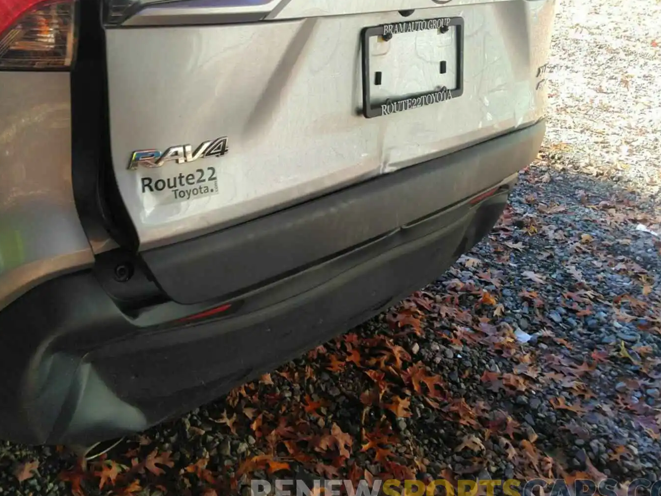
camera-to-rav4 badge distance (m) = 1.46
